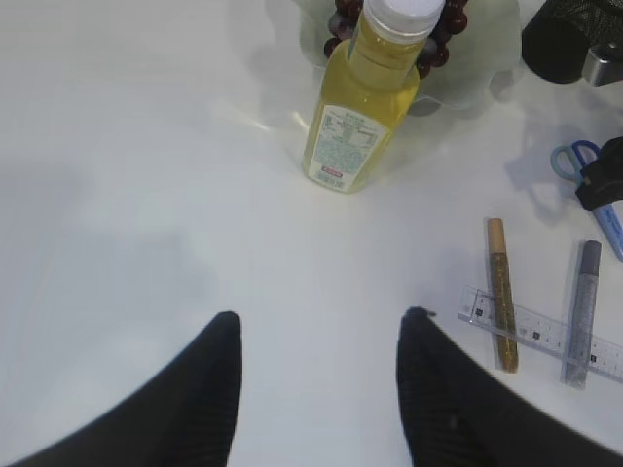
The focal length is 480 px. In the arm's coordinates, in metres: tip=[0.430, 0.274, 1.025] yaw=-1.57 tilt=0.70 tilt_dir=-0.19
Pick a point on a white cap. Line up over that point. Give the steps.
White cap: pixel (403, 21)
Going straight down, the gripper lands at: (262, 366)
Error right in the image ≈ 0.055 m
Error up in the image ≈ 0.165 m
Image right, in the arm's axes = (cos(yaw), sin(yaw)) = (cos(-1.57), sin(-1.57)) = (0.001, -1.000)
Image up, in the arm's axes = (-sin(yaw), cos(yaw)) = (1.000, 0.001)
Move = error right * image right + error up * image up = 0.055 * (0.001, -1.000) + 0.165 * (1.000, 0.001) = (0.165, -0.055) m
Target = tip + move = (0.430, 0.274) + (0.165, -0.055) = (0.595, 0.219) m
Distance to move = sqrt(0.165^2 + (-0.055)^2) = 0.174 m
Lined up to begin with (within 0.02 m)? 0.174 >= 0.02, so no
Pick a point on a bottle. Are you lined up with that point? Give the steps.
Bottle: pixel (371, 82)
Going straight down, the gripper lands at: (262, 366)
Error right in the image ≈ 0.052 m
Error up in the image ≈ 0.162 m
Image right, in the arm's axes = (cos(yaw), sin(yaw)) = (cos(-1.57), sin(-1.57)) = (0.001, -1.000)
Image up, in the arm's axes = (-sin(yaw), cos(yaw)) = (1.000, 0.001)
Move = error right * image right + error up * image up = 0.052 * (0.001, -1.000) + 0.162 * (1.000, 0.001) = (0.162, -0.052) m
Target = tip + move = (0.430, 0.274) + (0.162, -0.052) = (0.592, 0.222) m
Distance to move = sqrt(0.162^2 + (-0.052)^2) = 0.170 m
Lined up (within 0.02 m)? 0.170 >= 0.02, so no
